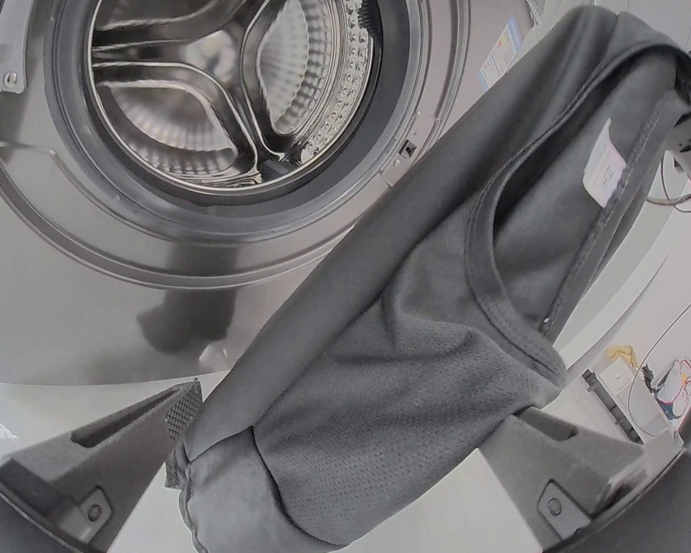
Seen from the camera, point (x=257, y=159) lies at a depth of 48.2 cm.
The real-world distance between point (x=200, y=276) and point (x=311, y=221) is approximately 14.0 cm.
Point (x=148, y=37) lies at a distance from point (x=257, y=159) of about 30.3 cm.
From the camera, point (x=455, y=76) is more distant than point (x=82, y=296) by 6.8 cm.
Checking point (x=148, y=37) against point (x=276, y=71), the one with less depth is point (x=148, y=37).
The estimated depth of point (x=200, y=276) from the camera is 25.6 cm.
The depth at point (x=311, y=221) is 29.3 cm.
